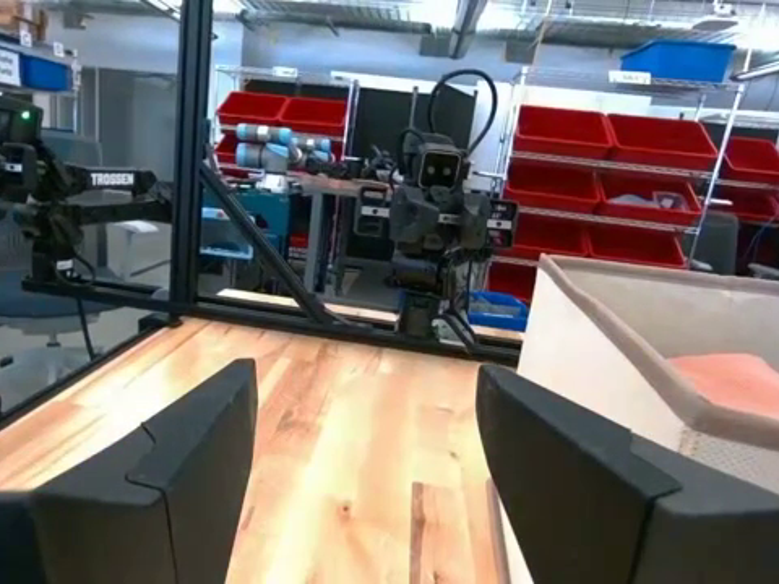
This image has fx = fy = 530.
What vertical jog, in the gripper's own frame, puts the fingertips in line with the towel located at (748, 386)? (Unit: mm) down 115 millimetres
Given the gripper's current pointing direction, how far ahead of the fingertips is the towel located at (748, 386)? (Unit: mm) 193 millimetres
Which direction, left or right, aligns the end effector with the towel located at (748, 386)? right
